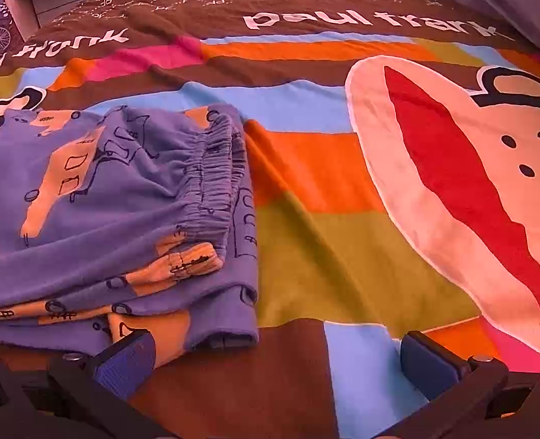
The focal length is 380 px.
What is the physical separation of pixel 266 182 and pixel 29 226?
0.136 metres

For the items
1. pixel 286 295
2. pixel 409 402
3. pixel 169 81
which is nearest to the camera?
pixel 409 402

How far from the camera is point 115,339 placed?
0.145m

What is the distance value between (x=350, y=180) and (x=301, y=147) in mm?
48

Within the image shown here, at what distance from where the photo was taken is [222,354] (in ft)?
0.456

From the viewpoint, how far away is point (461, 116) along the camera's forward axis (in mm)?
291

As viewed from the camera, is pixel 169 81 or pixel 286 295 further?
pixel 169 81

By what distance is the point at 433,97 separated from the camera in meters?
0.313

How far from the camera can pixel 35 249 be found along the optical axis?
0.157m

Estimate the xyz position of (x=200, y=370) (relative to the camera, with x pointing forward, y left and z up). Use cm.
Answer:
(13.2, 2.6, -5.6)

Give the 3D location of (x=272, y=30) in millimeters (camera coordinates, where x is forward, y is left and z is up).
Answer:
(450, -2, 245)

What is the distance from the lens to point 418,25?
466 millimetres

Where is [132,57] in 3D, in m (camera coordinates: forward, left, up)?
(0.411, 0.167, 0.198)

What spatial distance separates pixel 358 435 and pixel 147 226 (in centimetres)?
11.8

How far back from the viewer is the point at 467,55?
393 mm

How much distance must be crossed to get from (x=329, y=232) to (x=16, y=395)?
159mm

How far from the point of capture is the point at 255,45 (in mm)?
413

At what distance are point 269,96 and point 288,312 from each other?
8.50 inches

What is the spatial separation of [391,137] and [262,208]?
12.8 cm

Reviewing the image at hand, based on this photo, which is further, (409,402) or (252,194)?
(252,194)

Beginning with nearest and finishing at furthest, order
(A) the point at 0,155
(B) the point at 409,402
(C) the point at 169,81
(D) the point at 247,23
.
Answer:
1. (B) the point at 409,402
2. (A) the point at 0,155
3. (C) the point at 169,81
4. (D) the point at 247,23

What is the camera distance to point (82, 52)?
1.520 ft
